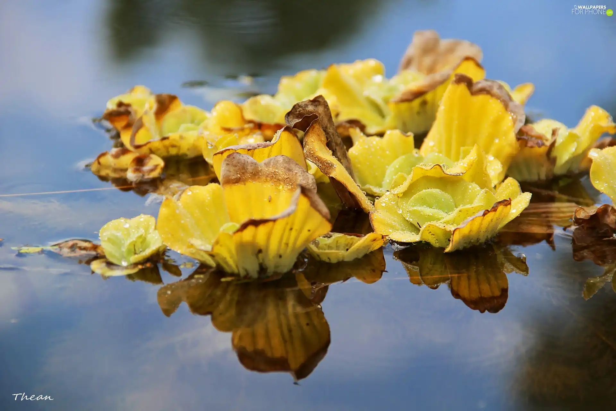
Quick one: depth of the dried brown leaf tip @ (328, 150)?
Its depth is about 0.48 m.

